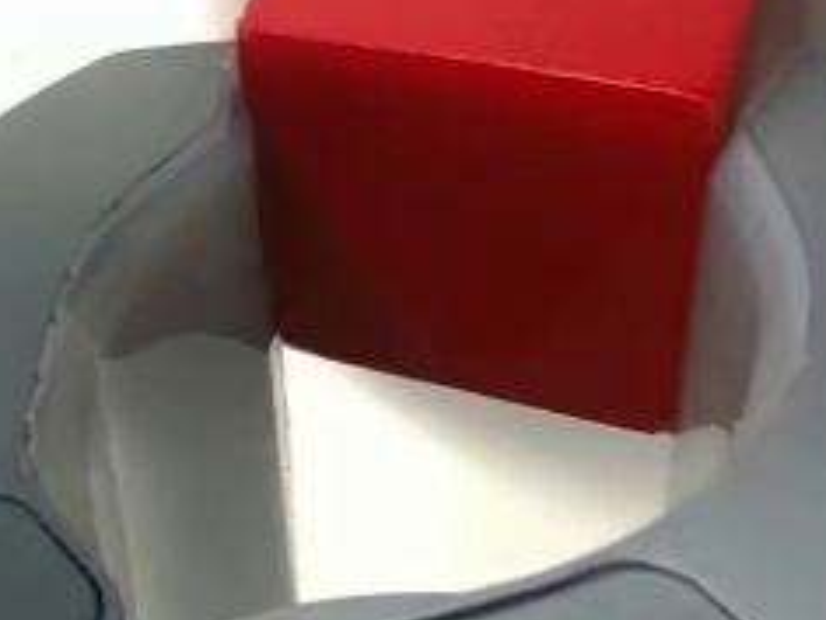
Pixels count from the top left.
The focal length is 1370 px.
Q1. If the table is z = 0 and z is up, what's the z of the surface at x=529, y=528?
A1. Its height is 0 millimetres.

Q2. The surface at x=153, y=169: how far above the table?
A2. Its height is 57 millimetres.

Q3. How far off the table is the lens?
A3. The camera is at 123 millimetres.

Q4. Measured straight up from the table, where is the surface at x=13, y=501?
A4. Its height is 88 millimetres.

